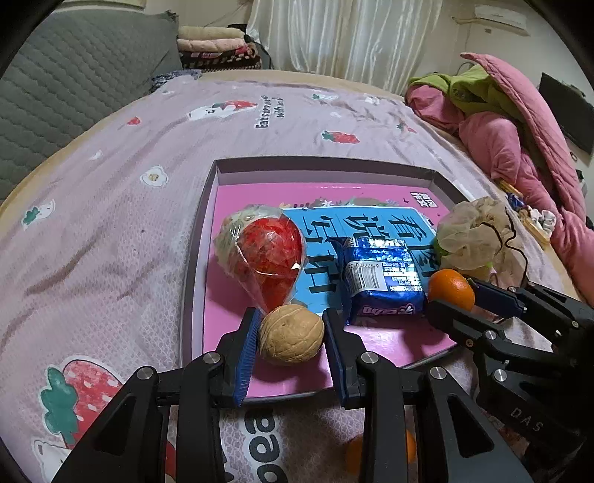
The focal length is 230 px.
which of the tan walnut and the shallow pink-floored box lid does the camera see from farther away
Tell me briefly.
The shallow pink-floored box lid, I'd say.

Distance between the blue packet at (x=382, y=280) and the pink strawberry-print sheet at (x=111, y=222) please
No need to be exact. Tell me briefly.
I'd say 0.25m.

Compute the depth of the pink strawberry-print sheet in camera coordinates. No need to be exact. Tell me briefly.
The depth is 0.17m.

